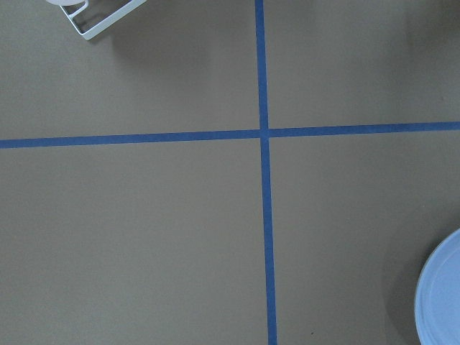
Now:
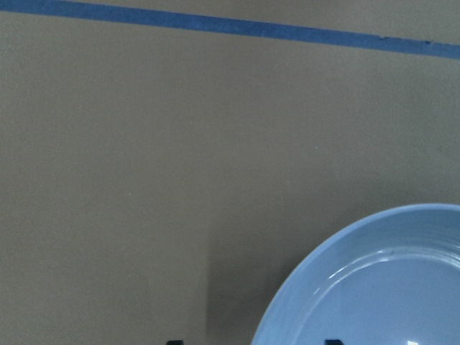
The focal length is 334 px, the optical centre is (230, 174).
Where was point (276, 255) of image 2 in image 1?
[419, 243]
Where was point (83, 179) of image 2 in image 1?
[325, 214]
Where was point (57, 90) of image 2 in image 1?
[308, 174]
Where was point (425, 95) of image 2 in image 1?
out of view
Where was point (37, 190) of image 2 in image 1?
[306, 221]
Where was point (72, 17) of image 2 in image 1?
[309, 136]
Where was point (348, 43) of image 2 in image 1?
[450, 129]
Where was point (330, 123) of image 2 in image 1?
[443, 174]
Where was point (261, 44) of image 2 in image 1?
[403, 137]
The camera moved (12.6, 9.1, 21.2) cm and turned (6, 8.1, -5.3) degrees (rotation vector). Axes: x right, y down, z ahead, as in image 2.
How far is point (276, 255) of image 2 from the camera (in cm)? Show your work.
Same point in image 1: (419, 243)
Lens distortion: small
Without the rotation = (419, 243) rotated by (-6, -8.1, 5.3) degrees = (357, 289)
Disparity in x = 357 − 276 = 81 px
Pixels from centre = 357 − 230 = 127 px
Depth = (focal length × move right − pixels from centre × move ahead) ÷ disparity = (334 × 12.6 − 127 × 21.2) ÷ 81 = (4208.4 − 2692.4) ÷ 81 = 1516 ÷ 81 = 18.7 cm
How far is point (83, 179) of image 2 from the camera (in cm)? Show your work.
Same point in image 1: (325, 214)
Lens distortion: small
Without the rotation = (325, 214) rotated by (-6, -8.1, 5.3) degrees = (271, 255)
Disparity in x = 271 − 83 = 188 px
Pixels from centre = 271 − 230 = 41 px
Depth = (focal length × move right − pixels from centre × move ahead) ÷ disparity = (334 × 12.6 − 41 × 21.2) ÷ 188 = (4208.4 − 869.2) ÷ 188 = 3339.2 ÷ 188 = 17.8 cm
